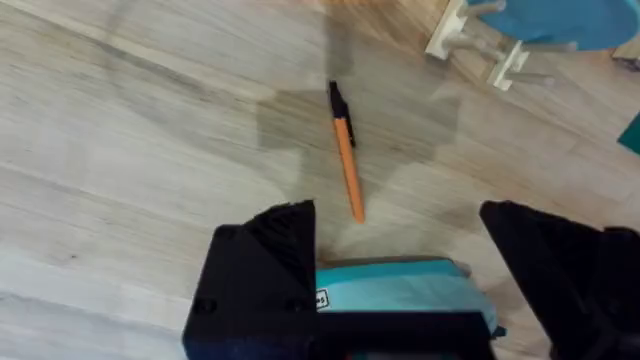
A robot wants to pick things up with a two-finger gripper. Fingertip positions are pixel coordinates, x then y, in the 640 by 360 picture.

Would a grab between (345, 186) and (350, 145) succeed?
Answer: No

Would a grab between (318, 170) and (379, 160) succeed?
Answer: Yes

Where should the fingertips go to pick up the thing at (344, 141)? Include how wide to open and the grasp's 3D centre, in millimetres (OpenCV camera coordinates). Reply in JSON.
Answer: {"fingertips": [[328, 161], [364, 154]], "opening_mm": 35, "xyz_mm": [28, -25, 350]}

